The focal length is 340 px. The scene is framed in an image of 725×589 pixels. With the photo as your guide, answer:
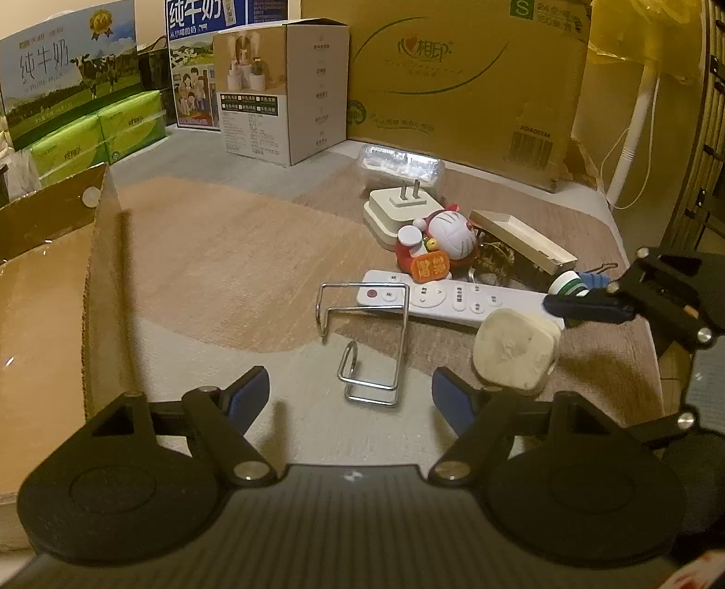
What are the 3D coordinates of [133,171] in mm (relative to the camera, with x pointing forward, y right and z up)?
(393, -332, 177)

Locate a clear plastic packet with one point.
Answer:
(398,165)

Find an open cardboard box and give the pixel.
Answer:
(39, 281)

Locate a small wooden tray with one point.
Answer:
(523,241)

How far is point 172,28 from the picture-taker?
39.5cm

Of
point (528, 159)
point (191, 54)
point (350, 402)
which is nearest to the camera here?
point (350, 402)

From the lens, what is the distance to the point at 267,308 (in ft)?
0.735

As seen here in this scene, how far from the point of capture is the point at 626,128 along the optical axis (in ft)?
2.114

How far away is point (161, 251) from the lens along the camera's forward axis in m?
0.263

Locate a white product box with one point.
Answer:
(284,88)

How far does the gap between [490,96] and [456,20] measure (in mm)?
108

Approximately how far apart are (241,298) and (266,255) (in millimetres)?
50

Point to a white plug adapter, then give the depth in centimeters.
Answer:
[398,210], 27.6 centimeters

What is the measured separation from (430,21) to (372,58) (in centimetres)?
9.8

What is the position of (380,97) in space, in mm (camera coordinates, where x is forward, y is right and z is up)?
(418, 26, 272)

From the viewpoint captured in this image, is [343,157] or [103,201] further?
[343,157]

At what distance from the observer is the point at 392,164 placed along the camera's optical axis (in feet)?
1.009

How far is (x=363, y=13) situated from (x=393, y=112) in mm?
153

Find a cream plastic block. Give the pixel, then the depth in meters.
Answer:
[515, 348], 0.176 meters

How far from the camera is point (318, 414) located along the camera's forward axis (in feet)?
0.566

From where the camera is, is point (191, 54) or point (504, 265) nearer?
point (504, 265)

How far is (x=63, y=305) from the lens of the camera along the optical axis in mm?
202

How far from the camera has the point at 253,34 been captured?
0.960ft
